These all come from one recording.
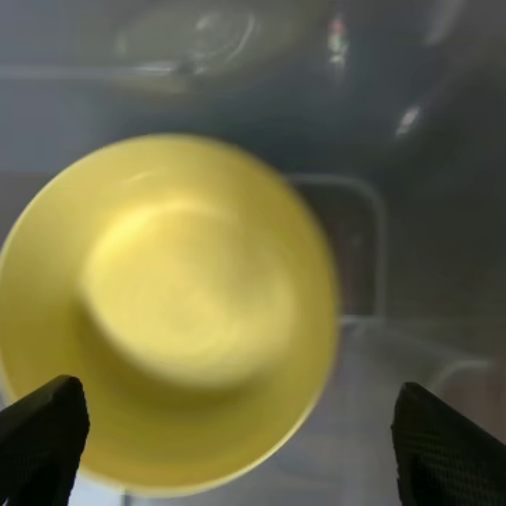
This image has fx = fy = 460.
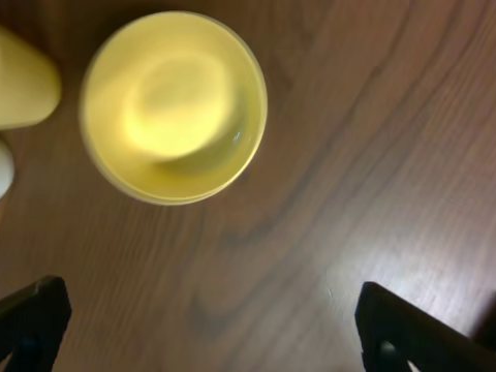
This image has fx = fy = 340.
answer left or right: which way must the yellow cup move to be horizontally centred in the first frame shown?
right
